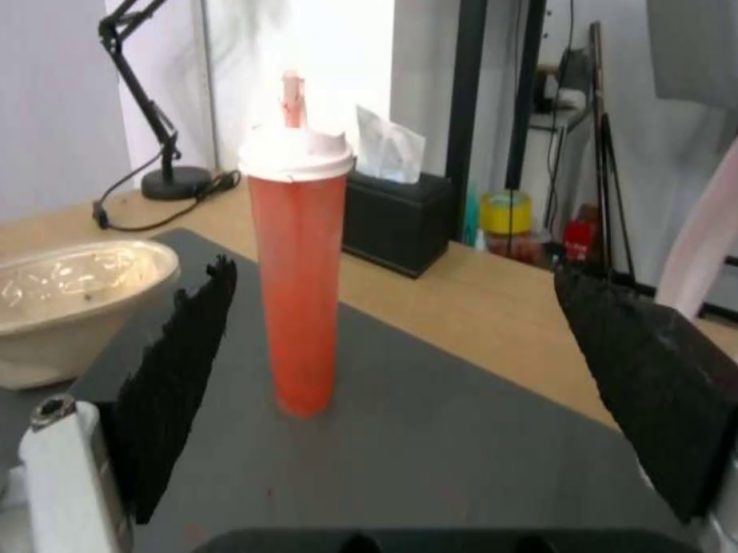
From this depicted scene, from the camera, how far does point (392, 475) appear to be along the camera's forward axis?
0.321 metres

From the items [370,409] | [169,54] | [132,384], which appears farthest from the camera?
[169,54]

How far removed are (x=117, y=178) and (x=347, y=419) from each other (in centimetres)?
116.1

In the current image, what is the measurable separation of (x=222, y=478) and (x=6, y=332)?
0.192 meters

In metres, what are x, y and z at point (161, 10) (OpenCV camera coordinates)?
(-0.519, -0.500, 0.956)

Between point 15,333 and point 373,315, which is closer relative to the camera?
point 15,333

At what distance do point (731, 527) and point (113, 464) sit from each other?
0.391 feet

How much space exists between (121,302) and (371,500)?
0.868ft

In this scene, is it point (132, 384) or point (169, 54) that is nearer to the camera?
point (132, 384)

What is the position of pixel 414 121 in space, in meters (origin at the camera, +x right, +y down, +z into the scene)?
(0.092, -0.234, 0.781)

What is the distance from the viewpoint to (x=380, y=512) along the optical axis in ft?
0.972

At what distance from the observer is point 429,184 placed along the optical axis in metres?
0.596

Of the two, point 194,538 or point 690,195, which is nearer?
point 194,538

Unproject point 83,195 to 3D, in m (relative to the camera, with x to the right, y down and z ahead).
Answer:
(-0.836, -0.178, 1.116)

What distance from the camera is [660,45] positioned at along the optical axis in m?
1.486

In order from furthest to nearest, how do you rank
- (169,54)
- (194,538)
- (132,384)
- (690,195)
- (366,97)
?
1. (690,195)
2. (169,54)
3. (366,97)
4. (194,538)
5. (132,384)

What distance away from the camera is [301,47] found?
2.588ft

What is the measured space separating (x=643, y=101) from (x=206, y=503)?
2.509 meters

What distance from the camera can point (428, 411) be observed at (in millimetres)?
376

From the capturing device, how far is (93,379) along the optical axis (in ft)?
0.249

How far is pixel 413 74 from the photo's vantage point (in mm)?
744

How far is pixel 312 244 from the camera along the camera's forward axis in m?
0.291
